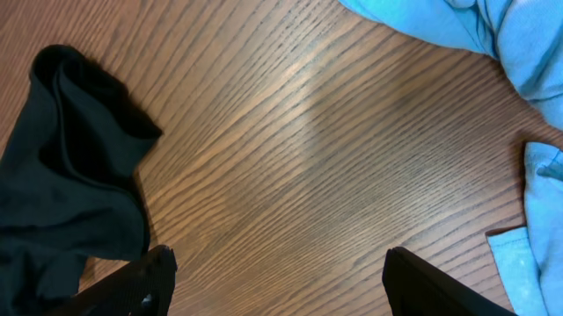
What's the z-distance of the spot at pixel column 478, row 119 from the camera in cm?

19.4

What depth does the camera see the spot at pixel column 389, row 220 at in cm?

23.5

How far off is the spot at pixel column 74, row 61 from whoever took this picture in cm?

23.7

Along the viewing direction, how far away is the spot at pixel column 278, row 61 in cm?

21.2

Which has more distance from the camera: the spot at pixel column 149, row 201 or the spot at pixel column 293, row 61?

spot at pixel column 149, row 201

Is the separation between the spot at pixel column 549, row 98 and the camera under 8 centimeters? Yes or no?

no

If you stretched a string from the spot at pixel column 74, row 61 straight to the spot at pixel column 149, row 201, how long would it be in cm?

14.2

